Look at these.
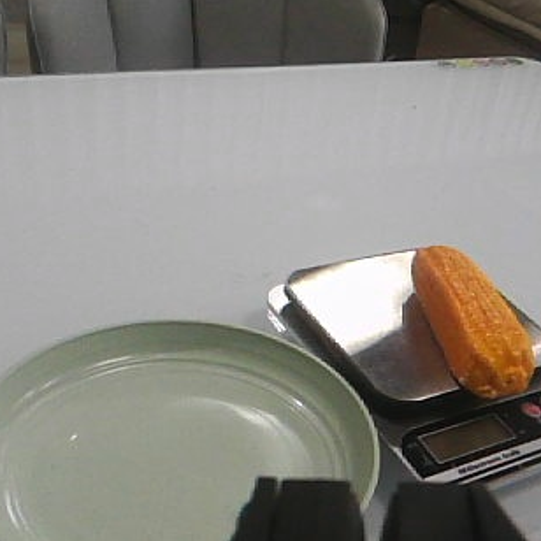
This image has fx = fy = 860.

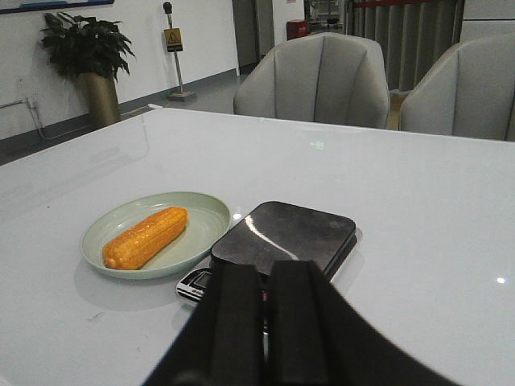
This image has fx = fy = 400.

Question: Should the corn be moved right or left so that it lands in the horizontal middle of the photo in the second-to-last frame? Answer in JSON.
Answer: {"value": "left"}

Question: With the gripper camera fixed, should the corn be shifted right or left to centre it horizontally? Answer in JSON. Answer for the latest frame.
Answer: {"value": "right"}

